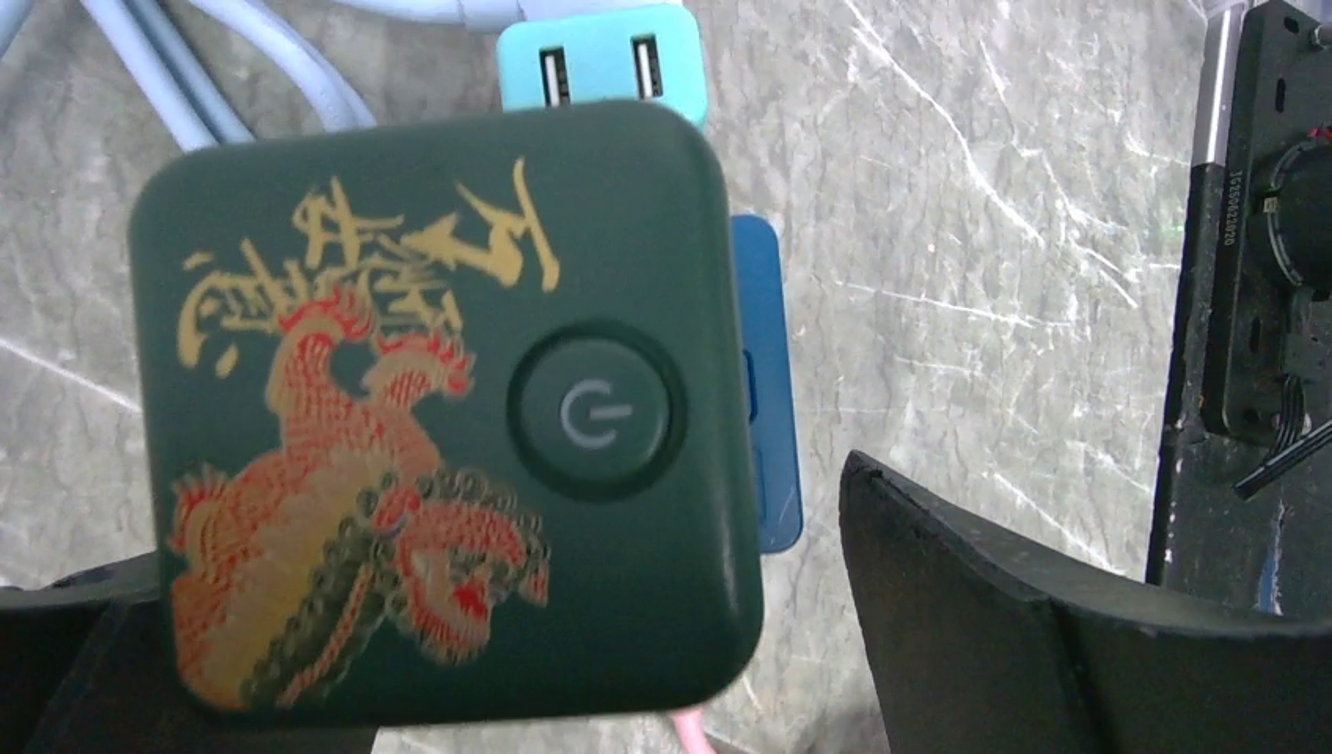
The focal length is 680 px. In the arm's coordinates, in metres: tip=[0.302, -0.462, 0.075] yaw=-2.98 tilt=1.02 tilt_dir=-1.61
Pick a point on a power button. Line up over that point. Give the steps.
Power button: at (594, 399)
Spot straight below the gripper: (584, 457)
Gap right in the picture: about -0.029 m
Gap up in the picture: about 0.006 m
Picture right, in the arm's axes = (cos(yaw), sin(yaw)) = (cos(-2.98), sin(-2.98)) = (-0.987, -0.161)
Picture up, in the arm's axes = (-sin(yaw), cos(yaw)) = (0.161, -0.987)
Move = gap right * picture right + gap up * picture up = -0.029 * (-0.987, -0.161) + 0.006 * (0.161, -0.987) = (0.030, -0.001) m
Target = tip + move = (0.302, -0.462) + (0.030, -0.001) = (0.332, -0.463) m
Length of the move = sqrt(0.030^2 + (-0.001)^2) = 0.030 m
Lined up before moving (within 0.02 m)? 0.030 >= 0.02, so no
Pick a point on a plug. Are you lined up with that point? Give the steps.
Plug: at (622, 54)
Spot straight below the gripper: (584, 457)
Gap right in the picture: about -0.012 m (measured in the arm's xy plane; from this camera angle, the point appears right of the landing spot)
Gap up in the picture: about 0.078 m
Picture right, in the arm's axes = (cos(yaw), sin(yaw)) = (cos(-2.98), sin(-2.98)) = (-0.987, -0.161)
Picture up, in the arm's axes = (-sin(yaw), cos(yaw)) = (0.161, -0.987)
Move = gap right * picture right + gap up * picture up = -0.012 * (-0.987, -0.161) + 0.078 * (0.161, -0.987) = (0.024, -0.075) m
Target = tip + move = (0.302, -0.462) + (0.024, -0.075) = (0.326, -0.537) m
Length of the move = sqrt(0.024^2 + (-0.075)^2) = 0.079 m
Lined up (within 0.02 m)? 0.079 >= 0.02, so no
